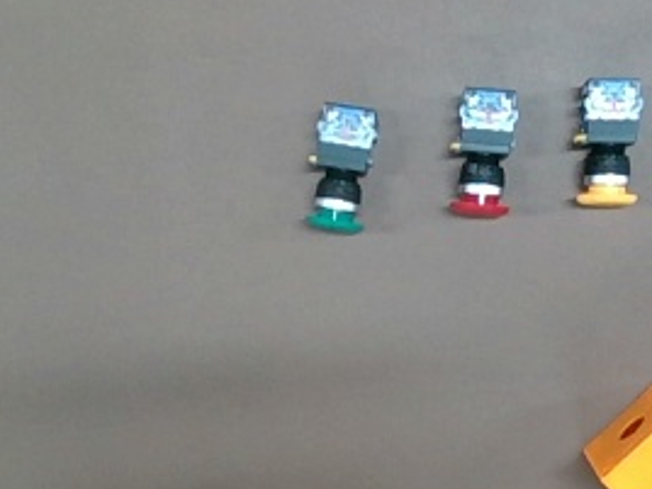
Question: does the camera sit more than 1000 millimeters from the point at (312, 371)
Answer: no

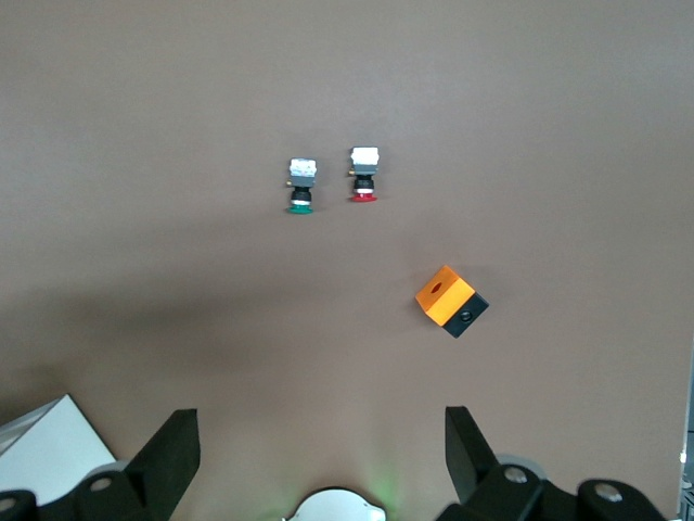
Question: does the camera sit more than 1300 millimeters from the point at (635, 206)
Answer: no

